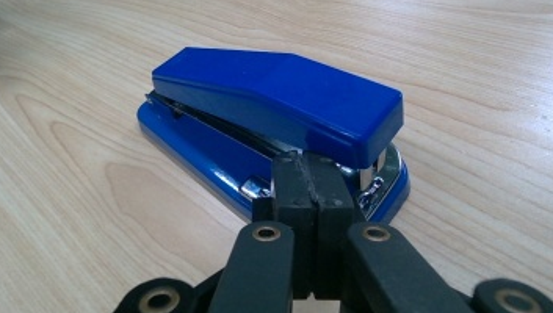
At what distance from the camera does the blue stapler seen at (270, 122) appear?
1: 0.051m
2: 0.097m
3: 0.186m
2
Would you say the surface at (282, 191) or the surface at (185, 259) is farther from the camera?
1: the surface at (185, 259)
2: the surface at (282, 191)
1
Quick one: depth of the surface at (157, 138)?
1: 0.614m
2: 0.090m
3: 0.170m
4: 0.323m
3
depth of the surface at (122, 230)
1: 0.064m
2: 0.147m
3: 0.042m
4: 0.097m
2
How far is the surface at (431, 230) from me, looking through this camera?
1: 0.266m
2: 0.061m
3: 0.127m
3
